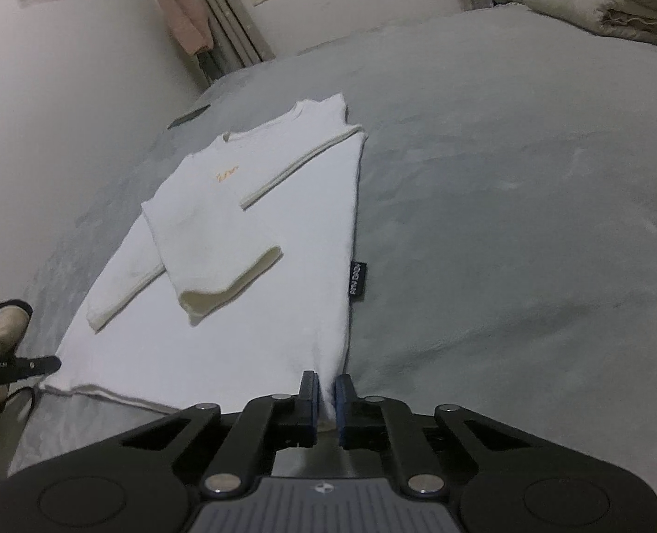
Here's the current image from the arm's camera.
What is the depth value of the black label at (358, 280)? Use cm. Its depth is about 21.0 cm.
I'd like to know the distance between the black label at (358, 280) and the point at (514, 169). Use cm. 16.0 cm
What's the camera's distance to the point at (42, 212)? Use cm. The camera is 112.7 cm from the point at (42, 212).
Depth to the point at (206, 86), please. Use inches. Somewhere near 91.4 in.
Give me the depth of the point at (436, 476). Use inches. It's roughly 2.2 in from the lens.
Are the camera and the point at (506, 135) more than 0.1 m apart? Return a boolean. True
